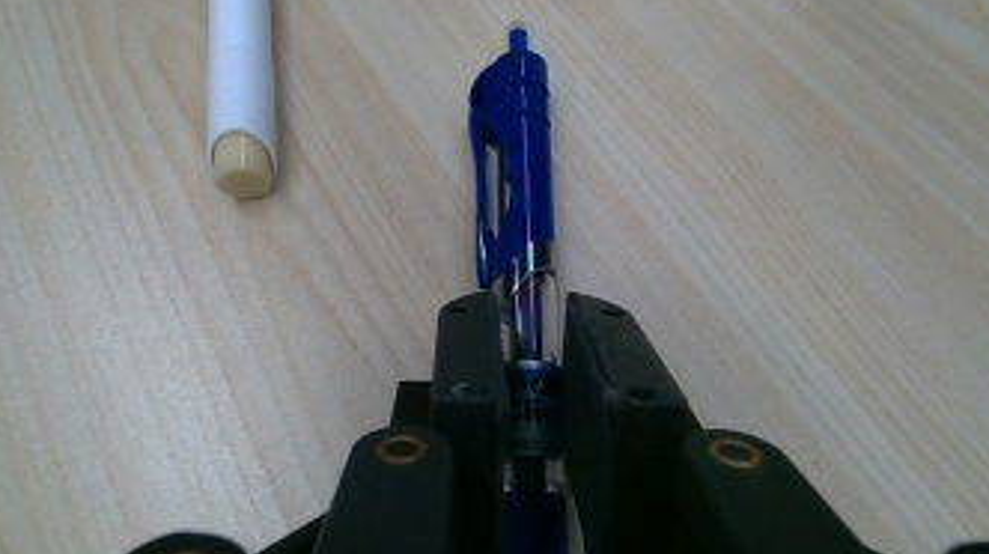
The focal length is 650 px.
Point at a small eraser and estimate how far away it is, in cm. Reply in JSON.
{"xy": [239, 156], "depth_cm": 12.0}
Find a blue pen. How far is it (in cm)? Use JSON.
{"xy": [510, 84], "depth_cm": 10.7}
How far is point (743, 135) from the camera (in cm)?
13.8
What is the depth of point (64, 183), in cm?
12.7
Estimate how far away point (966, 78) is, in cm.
14.7
